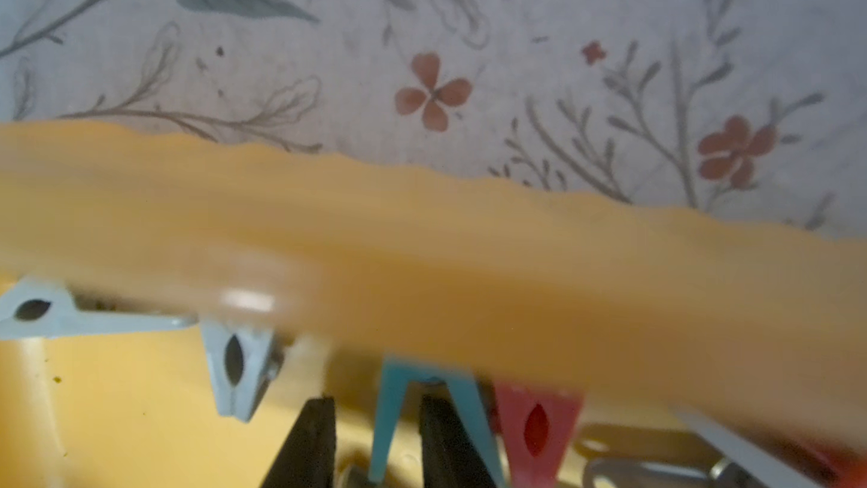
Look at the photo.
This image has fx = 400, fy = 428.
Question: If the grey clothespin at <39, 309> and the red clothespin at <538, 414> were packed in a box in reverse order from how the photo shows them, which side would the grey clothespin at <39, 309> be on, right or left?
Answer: right

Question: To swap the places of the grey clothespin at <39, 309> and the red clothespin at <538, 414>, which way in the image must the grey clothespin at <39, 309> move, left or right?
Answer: right

